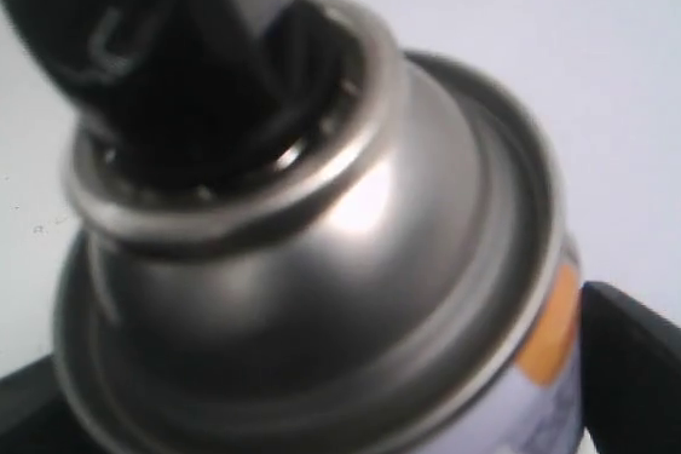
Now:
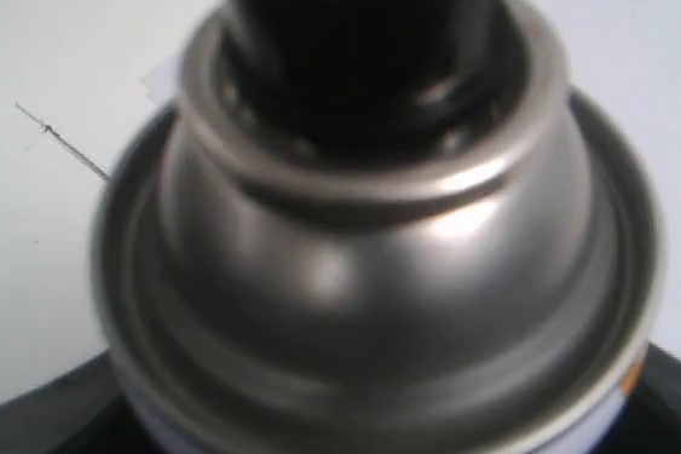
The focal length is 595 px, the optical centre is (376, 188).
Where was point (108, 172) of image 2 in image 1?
hidden
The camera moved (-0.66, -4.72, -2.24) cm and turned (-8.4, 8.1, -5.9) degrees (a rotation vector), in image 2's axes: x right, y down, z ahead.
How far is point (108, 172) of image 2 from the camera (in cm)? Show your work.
Same point in image 1: hidden, so can't triangulate
Estimated depth: about 29.1 cm
